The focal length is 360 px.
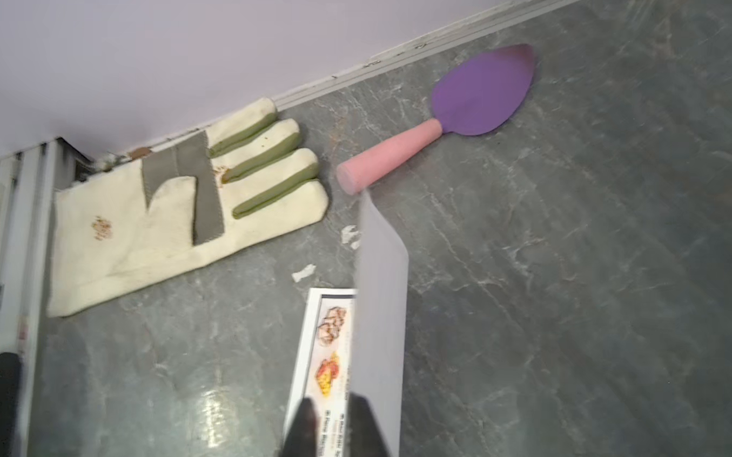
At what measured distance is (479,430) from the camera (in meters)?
0.239

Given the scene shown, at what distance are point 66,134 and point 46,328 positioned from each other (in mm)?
195

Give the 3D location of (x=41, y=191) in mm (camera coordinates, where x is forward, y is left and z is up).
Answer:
(345, 341, 36)

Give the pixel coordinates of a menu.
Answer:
(378, 302)

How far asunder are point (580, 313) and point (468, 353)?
0.079 m

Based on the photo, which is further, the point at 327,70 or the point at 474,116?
the point at 327,70

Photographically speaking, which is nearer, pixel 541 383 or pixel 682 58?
pixel 541 383

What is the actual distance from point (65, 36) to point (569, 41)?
463 millimetres

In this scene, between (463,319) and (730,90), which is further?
(730,90)

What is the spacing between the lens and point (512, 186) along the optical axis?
30.6 centimetres

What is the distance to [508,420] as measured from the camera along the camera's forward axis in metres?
0.241

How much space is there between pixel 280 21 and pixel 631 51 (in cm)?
32.4

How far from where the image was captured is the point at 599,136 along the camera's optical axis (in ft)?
1.044

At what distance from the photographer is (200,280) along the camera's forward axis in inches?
11.50

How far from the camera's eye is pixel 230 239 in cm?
29.8

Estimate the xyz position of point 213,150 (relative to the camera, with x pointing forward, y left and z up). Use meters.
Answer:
(0.336, 0.149, 0.071)

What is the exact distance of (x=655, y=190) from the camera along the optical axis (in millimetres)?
295

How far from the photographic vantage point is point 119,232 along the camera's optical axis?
312 mm
